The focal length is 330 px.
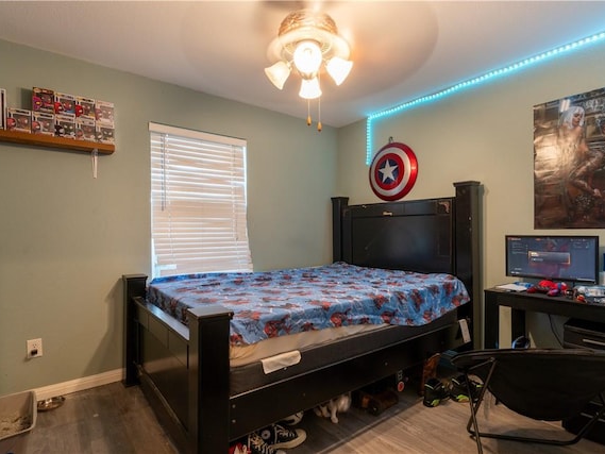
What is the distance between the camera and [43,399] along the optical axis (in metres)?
2.24

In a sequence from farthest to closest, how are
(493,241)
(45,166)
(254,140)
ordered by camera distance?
1. (254,140)
2. (493,241)
3. (45,166)

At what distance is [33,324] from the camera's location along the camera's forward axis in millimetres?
2254

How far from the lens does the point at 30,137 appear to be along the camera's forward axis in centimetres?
217

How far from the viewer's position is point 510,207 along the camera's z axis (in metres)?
2.61

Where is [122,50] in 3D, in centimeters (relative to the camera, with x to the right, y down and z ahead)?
(-126, -124, 231)

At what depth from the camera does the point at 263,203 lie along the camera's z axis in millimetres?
3384

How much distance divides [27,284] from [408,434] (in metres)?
2.62

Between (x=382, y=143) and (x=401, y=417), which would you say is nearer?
(x=401, y=417)

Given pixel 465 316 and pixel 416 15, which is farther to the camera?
pixel 465 316

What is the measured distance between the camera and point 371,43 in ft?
7.23

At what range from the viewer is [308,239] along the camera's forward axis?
3.76m

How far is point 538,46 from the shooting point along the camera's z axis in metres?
2.30

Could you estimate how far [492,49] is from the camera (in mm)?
2325

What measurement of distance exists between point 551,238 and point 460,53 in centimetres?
146

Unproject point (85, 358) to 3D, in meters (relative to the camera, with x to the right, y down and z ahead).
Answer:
(-1.59, 0.97, 2.42)

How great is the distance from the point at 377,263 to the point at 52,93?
3045 mm

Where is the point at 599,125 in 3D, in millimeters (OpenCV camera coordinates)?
(1980, -674, 2173)

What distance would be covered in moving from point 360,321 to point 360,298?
0.46ft

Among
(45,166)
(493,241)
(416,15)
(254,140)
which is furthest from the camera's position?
(254,140)

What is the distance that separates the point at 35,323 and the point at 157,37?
2.10 metres

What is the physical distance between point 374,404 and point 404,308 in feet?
2.07
